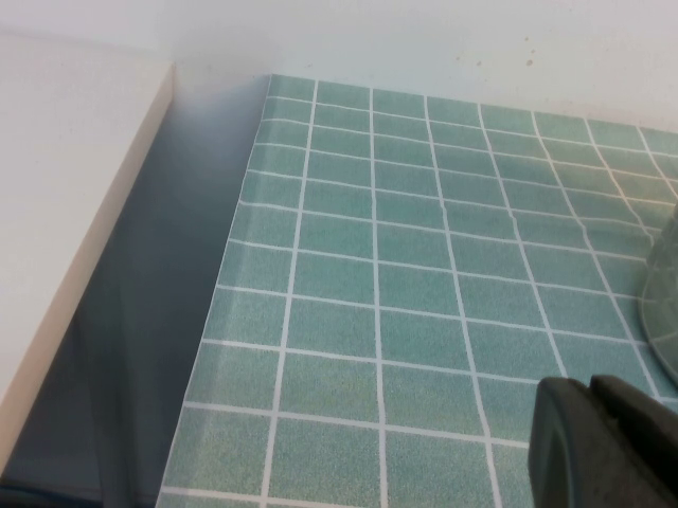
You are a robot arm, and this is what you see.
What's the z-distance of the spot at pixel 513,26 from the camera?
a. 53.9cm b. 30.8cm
a. 53.9cm
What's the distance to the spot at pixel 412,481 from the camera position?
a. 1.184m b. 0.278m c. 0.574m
b. 0.278m
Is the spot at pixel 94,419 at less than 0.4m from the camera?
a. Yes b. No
b. No
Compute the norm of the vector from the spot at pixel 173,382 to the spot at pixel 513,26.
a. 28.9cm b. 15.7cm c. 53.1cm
c. 53.1cm
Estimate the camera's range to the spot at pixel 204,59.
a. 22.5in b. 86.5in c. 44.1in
a. 22.5in
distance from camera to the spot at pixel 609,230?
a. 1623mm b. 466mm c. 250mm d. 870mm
b. 466mm
